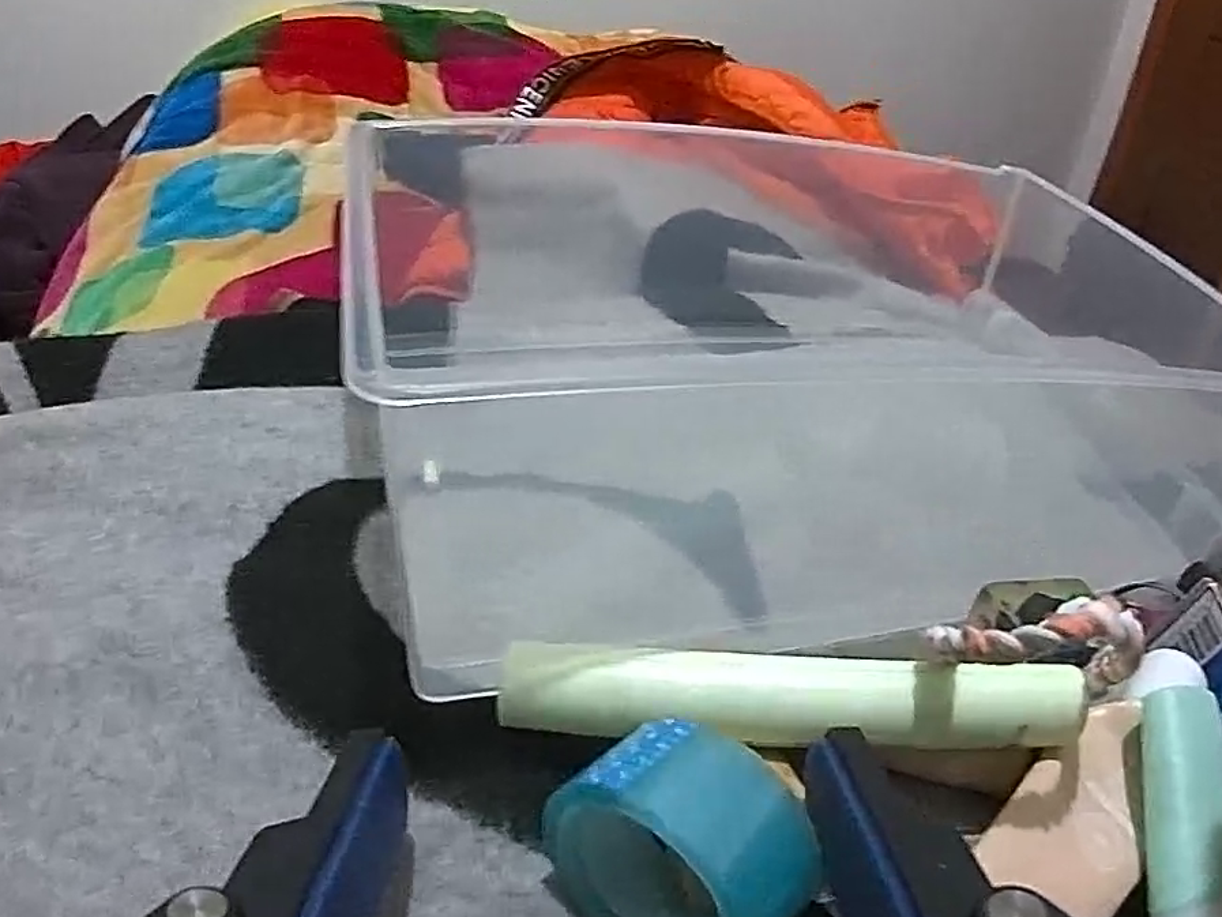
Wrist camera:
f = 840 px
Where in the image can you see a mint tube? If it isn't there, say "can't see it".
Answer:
[1189, 800]
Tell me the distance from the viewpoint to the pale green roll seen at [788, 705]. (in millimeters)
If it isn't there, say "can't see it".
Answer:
roughly 137 mm
